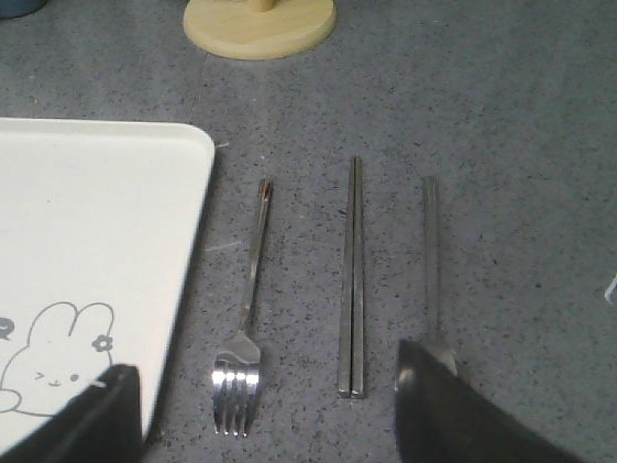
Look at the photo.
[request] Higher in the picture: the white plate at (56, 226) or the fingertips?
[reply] The white plate at (56, 226) is higher in the picture.
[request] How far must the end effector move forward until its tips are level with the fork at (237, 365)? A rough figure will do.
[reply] The approach-axis offset between the TCP and the fork at (237, 365) is 16 centimetres.
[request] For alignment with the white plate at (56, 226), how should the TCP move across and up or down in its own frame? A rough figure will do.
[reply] In the gripper frame, pointing the fingers straight at the white plate at (56, 226) calls for a shift of 14 centimetres to the left and 4 centimetres down.
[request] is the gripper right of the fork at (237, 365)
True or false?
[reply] true
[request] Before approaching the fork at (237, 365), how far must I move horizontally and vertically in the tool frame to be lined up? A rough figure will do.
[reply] In the gripper frame, pointing the fingers straight at the fork at (237, 365) calls for a shift of 2 centimetres to the left and 9 centimetres down.
